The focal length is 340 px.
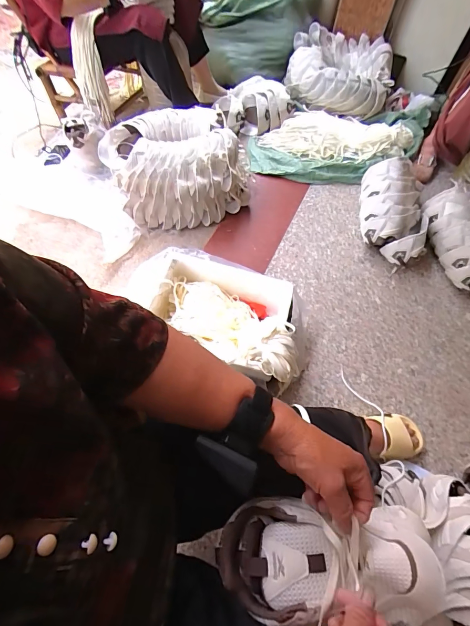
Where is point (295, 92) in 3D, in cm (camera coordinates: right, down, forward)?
(25.7, -94.4, 144.9)

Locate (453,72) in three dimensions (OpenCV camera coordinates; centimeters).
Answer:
(83.8, -92.0, 129.8)

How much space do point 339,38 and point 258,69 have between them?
0.393m

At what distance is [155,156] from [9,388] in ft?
3.266

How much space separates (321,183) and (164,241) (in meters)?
0.632

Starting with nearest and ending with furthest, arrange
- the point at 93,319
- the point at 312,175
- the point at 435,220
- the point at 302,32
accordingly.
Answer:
1. the point at 93,319
2. the point at 435,220
3. the point at 312,175
4. the point at 302,32

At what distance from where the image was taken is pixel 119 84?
6.135ft

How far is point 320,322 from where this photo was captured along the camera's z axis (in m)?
0.995

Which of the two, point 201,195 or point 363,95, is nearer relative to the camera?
point 201,195

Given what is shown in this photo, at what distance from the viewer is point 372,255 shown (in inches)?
43.95

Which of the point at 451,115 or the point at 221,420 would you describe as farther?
the point at 451,115

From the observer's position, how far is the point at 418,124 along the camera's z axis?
53.71 inches

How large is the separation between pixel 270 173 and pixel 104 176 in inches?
25.83

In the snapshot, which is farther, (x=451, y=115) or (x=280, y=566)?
(x=451, y=115)

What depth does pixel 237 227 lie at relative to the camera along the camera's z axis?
1.166 m

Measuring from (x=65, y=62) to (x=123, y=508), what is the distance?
69.45 inches

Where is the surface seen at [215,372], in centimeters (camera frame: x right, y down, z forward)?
(-2.0, 6.0, 33.9)

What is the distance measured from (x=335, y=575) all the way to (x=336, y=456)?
0.121m

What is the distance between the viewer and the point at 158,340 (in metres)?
0.325

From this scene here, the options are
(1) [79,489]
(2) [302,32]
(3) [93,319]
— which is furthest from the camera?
(2) [302,32]

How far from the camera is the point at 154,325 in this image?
32.9 centimetres

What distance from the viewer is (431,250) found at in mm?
1128

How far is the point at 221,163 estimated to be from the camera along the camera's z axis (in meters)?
1.048
